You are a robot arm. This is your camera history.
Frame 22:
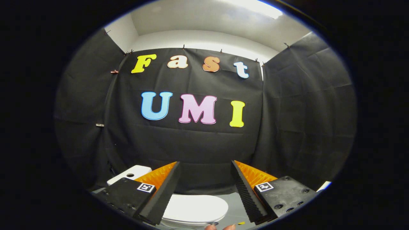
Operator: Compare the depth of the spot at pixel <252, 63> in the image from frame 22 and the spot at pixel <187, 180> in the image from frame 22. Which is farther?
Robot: the spot at pixel <252, 63> in the image from frame 22
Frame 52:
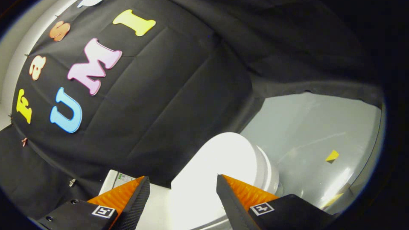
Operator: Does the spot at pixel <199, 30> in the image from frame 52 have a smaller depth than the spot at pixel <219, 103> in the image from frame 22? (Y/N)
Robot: Y
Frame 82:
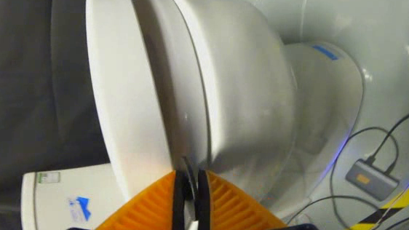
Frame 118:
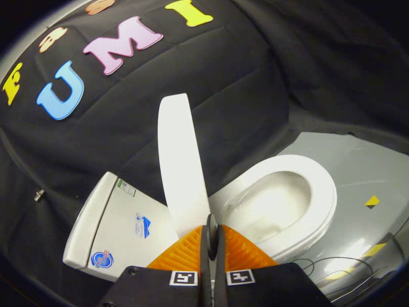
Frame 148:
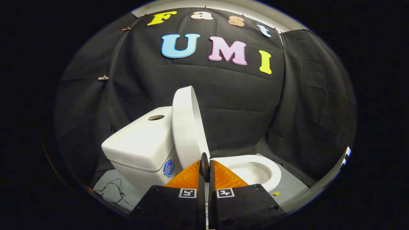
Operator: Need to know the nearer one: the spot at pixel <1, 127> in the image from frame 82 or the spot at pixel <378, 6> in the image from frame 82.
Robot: the spot at pixel <378, 6> in the image from frame 82
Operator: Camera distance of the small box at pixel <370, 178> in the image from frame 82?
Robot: 11.3 inches
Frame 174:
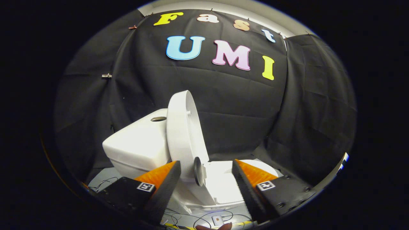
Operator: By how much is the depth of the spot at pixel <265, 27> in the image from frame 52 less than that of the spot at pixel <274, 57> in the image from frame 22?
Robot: 15.6 inches
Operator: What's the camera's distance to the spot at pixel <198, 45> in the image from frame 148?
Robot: 25.9 inches
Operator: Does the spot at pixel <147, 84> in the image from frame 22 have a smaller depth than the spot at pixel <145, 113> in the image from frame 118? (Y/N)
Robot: N
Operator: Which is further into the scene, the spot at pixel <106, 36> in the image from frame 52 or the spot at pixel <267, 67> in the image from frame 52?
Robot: the spot at pixel <267, 67> in the image from frame 52
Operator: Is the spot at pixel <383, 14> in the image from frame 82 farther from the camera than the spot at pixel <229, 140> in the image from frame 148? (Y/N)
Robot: N
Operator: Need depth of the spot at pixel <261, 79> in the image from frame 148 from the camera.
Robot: 33.4 inches
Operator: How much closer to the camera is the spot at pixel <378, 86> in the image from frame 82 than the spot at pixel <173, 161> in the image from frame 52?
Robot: 27.2 inches
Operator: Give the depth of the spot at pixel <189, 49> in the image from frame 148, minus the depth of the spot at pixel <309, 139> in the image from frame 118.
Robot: -7.5 inches
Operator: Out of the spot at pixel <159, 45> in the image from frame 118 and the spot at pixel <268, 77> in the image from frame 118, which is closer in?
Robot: the spot at pixel <159, 45> in the image from frame 118
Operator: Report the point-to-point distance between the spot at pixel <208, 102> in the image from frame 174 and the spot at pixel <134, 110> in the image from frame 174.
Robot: 26.6 inches
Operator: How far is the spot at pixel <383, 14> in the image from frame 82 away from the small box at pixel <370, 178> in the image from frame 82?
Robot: 11.0 inches
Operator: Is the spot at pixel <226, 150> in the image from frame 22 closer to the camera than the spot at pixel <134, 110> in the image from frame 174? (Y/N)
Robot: N
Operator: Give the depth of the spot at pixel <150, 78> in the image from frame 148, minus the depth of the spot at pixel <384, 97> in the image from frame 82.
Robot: 15.6 inches
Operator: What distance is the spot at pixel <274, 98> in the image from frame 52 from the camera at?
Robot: 35.4 inches
